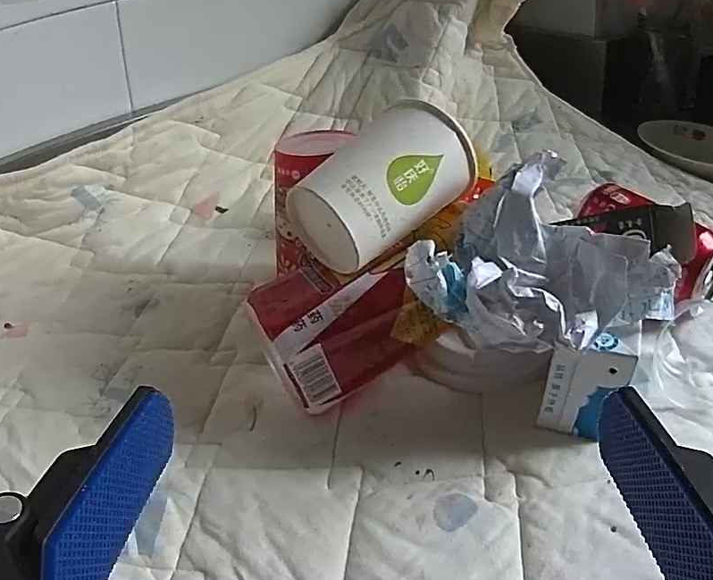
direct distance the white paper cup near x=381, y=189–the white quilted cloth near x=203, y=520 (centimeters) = 18.3
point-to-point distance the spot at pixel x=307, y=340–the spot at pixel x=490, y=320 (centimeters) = 8.9
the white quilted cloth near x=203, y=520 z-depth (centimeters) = 24.5
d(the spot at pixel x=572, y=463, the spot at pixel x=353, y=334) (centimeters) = 13.2
